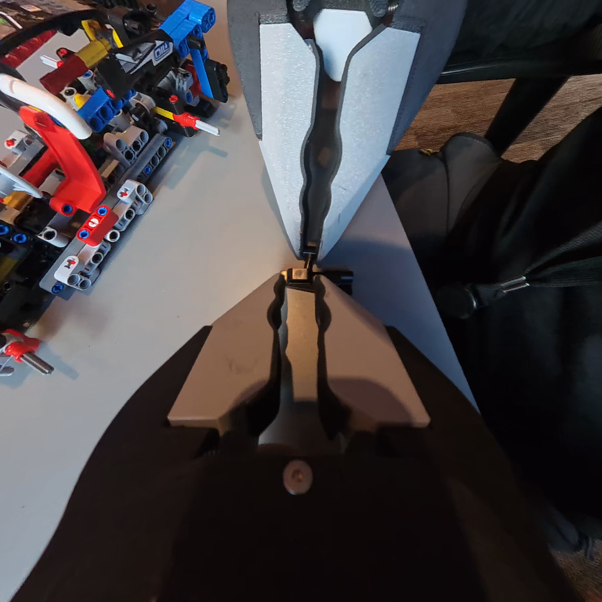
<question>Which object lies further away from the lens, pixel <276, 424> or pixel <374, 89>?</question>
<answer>Pixel <276, 424>.</answer>
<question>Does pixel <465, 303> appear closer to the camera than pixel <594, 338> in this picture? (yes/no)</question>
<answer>No.</answer>
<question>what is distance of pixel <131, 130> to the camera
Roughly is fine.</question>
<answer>6 inches.</answer>
